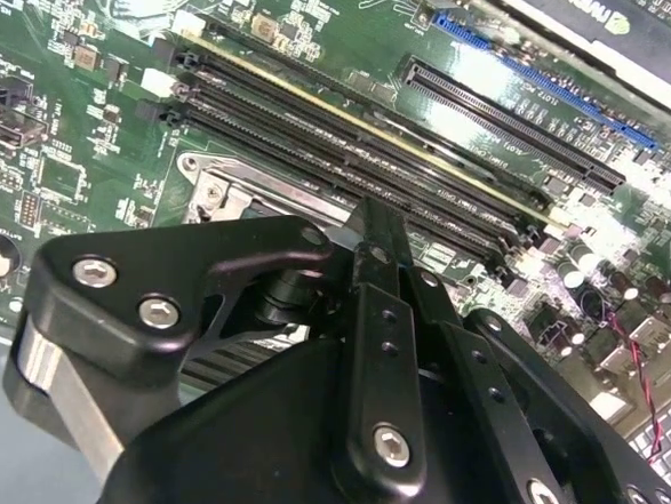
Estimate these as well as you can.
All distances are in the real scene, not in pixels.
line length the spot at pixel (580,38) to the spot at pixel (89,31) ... 15.4 centimeters.
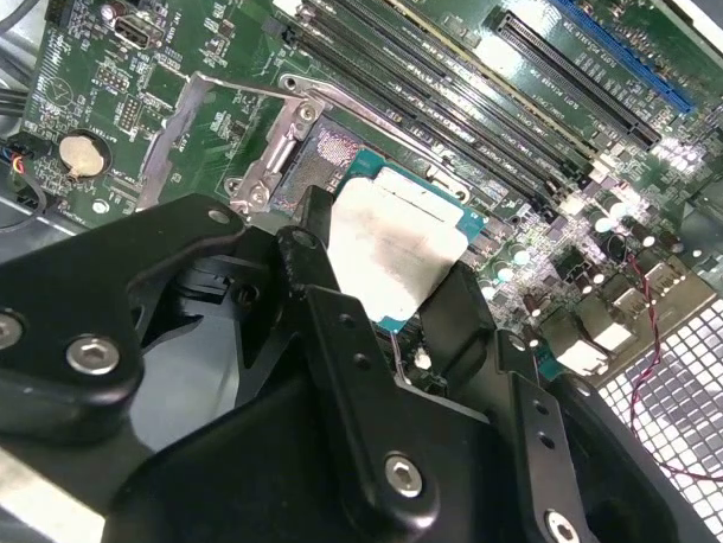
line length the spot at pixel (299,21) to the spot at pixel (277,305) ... 12.8 centimeters.
